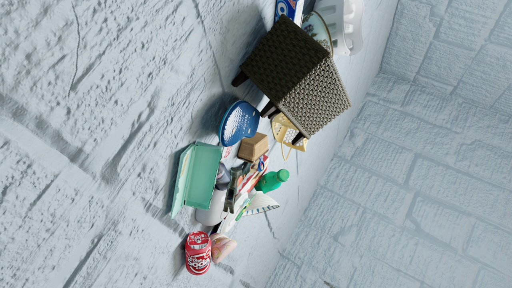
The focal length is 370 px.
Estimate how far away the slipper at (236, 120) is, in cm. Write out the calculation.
Edge pixels: (237, 100), (237, 142)
Physical span across the line of sight ~ 11.0 cm
Span in the image = 142 - 100 = 42 px
Distance = focal length * physical span / span in the image = 370 * 11.0 / 42 = 96.9 cm
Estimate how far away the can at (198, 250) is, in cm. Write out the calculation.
Edge pixels: (198, 230), (198, 275)
Physical span across the line of sight ~ 13.2 cm
Span in the image = 275 - 230 = 45 px
Distance = focal length * physical span / span in the image = 370 * 13.2 / 45 = 108.5 cm
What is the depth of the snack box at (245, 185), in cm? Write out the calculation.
Edge pixels: (265, 154), (223, 211)
Physical span across the line of sight ~ 24.3 cm
Span in the image = sqrt((265 - 223)**2 + (211 - 154)**2) = 71 px
Distance = focal length * physical span / span in the image = 370 * 24.3 / 71 = 126.6 cm
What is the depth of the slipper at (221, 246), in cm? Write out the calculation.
Edge pixels: (217, 232), (217, 263)
Physical span across the line of sight ~ 9.9 cm
Span in the image = 263 - 232 = 31 px
Distance = focal length * physical span / span in the image = 370 * 9.9 / 31 = 118.2 cm
